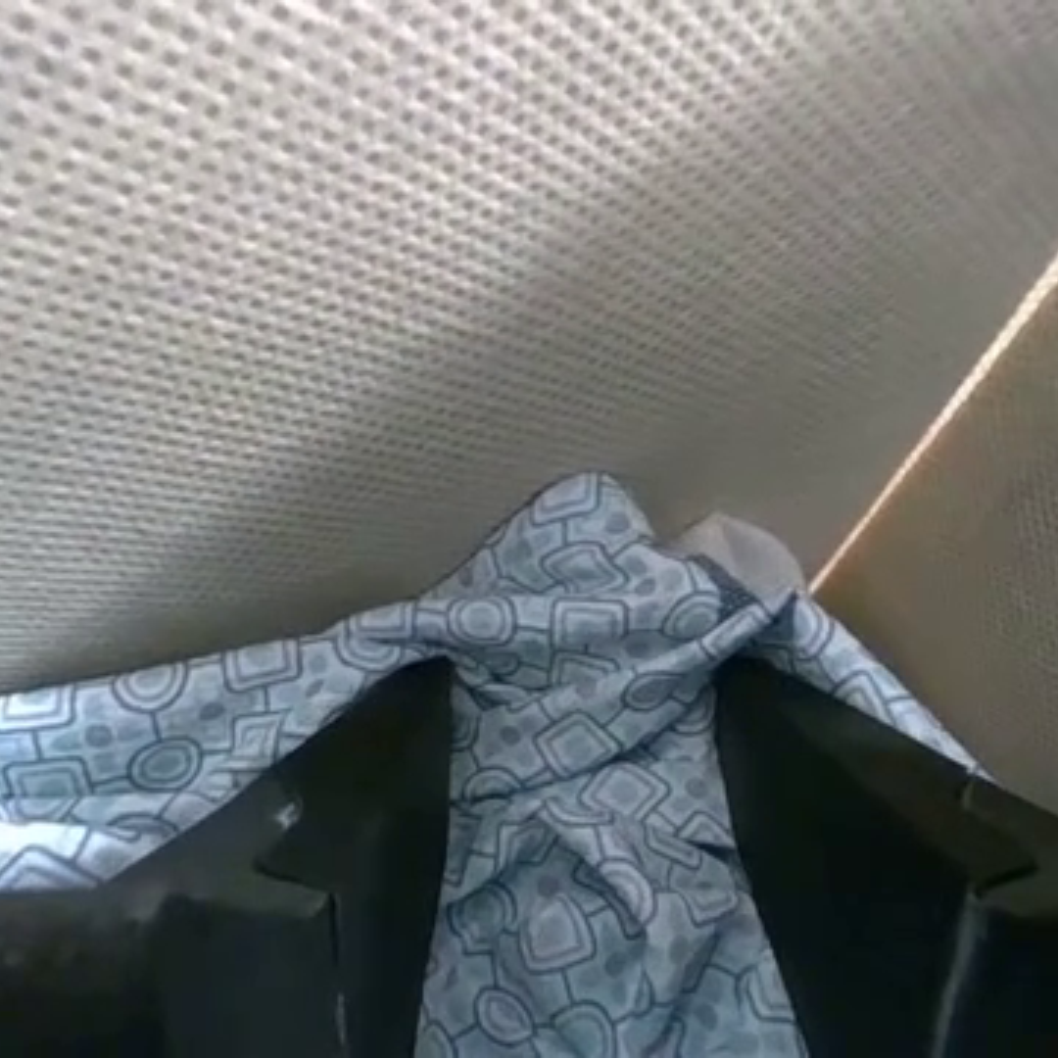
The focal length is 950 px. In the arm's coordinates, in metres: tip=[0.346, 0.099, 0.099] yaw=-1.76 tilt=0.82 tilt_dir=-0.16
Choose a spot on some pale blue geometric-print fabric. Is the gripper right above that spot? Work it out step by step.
Pale blue geometric-print fabric: at (553, 662)
Going straight down, the gripper lands at: (592, 693)
Error right in the picture ≈ -0.004 m
Error up in the picture ≈ 0.001 m
Picture right, in the arm's axes = (cos(yaw), sin(yaw)) = (cos(-1.76), sin(-1.76)) = (-0.188, -0.982)
Picture up, in the arm's axes = (-sin(yaw), cos(yaw)) = (0.982, -0.188)
Move = error right × picture right + error up × picture up = -0.004 × (-0.188, -0.982) + 0.001 × (0.982, -0.188) = (0.002, 0.004) m
Goal = tip + move = (0.346, 0.099) + (0.002, 0.004) = (0.348, 0.103) m
Distance to move = √(0.002² + 0.004²) = 0.004 m
Lined up (within 0.02 m)? 0.004 < 0.02, so yes
